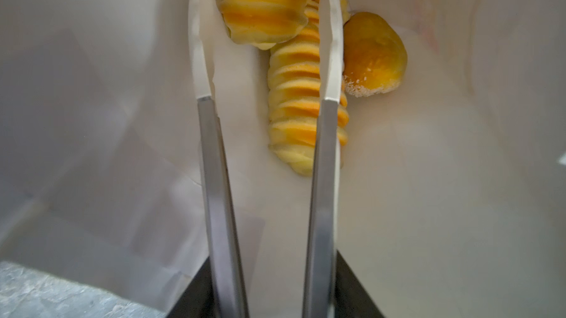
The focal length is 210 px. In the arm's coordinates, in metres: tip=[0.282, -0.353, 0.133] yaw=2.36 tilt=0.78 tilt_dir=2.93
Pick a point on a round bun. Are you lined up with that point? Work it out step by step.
Round bun: pixel (374, 55)
Spot straight below the gripper: (180, 195)
Gap right in the image ~ 0.121 m
Gap up in the image ~ 0.108 m
Image right, in the arm's axes = (cos(yaw), sin(yaw)) = (cos(2.36), sin(2.36)) = (-0.710, 0.704)
Image up, in the arm's axes = (-sin(yaw), cos(yaw)) = (-0.704, -0.710)
Move = gap right * image right + gap up * image up = 0.121 * (-0.710, 0.704) + 0.108 * (-0.704, -0.710) = (-0.162, 0.009) m
Target = tip + move = (0.282, -0.353) + (-0.162, 0.009) = (0.120, -0.344) m
Length of the move = sqrt((-0.162)**2 + 0.009**2) = 0.162 m
Lined up (within 0.02 m)? 0.162 >= 0.02, so no
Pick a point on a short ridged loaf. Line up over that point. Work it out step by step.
Short ridged loaf: pixel (265, 3)
Spot straight below the gripper: (180, 195)
Gap right in the image ~ 0.032 m
Gap up in the image ~ 0.129 m
Image right, in the arm's axes = (cos(yaw), sin(yaw)) = (cos(2.36), sin(2.36)) = (-0.710, 0.704)
Image up, in the arm's axes = (-sin(yaw), cos(yaw)) = (-0.704, -0.710)
Move = gap right * image right + gap up * image up = 0.032 * (-0.710, 0.704) + 0.129 * (-0.704, -0.710) = (-0.114, -0.069) m
Target = tip + move = (0.282, -0.353) + (-0.114, -0.069) = (0.168, -0.422) m
Length of the move = sqrt((-0.114)**2 + (-0.069)**2) = 0.133 m
Lined up before the move (within 0.02 m)? 0.133 >= 0.02, so no
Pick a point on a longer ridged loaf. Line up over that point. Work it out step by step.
Longer ridged loaf: pixel (294, 112)
Spot straight below the gripper: (180, 195)
Gap right in the image ~ 0.078 m
Gap up in the image ~ 0.066 m
Image right, in the arm's axes = (cos(yaw), sin(yaw)) = (cos(2.36), sin(2.36)) = (-0.710, 0.704)
Image up, in the arm's axes = (-sin(yaw), cos(yaw)) = (-0.704, -0.710)
Move = gap right * image right + gap up * image up = 0.078 * (-0.710, 0.704) + 0.066 * (-0.704, -0.710) = (-0.102, 0.008) m
Target = tip + move = (0.282, -0.353) + (-0.102, 0.008) = (0.180, -0.345) m
Length of the move = sqrt((-0.102)**2 + 0.008**2) = 0.102 m
Lined up before the move (within 0.02 m)? 0.102 >= 0.02, so no
